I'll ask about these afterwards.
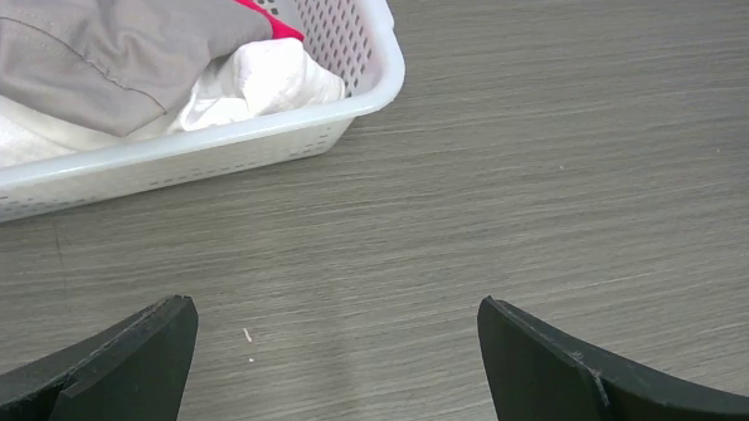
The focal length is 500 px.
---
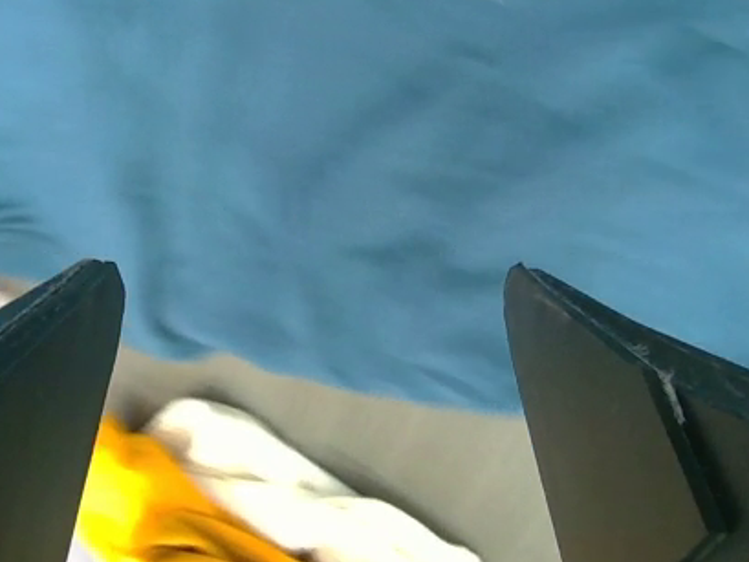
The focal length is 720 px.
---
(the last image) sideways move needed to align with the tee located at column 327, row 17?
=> 0.4 centimetres right or so.
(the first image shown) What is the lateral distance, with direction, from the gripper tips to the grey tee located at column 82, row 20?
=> Roughly 13.6 centimetres left.
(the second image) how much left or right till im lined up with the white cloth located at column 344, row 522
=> My estimate is 1.2 centimetres right.
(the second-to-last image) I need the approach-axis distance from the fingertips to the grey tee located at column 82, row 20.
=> Looks like 17.9 centimetres.
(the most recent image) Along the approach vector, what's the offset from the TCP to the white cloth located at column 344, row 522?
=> About 1.2 centimetres, forward only.
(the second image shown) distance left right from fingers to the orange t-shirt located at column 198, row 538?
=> About 5.6 centimetres left, I think.
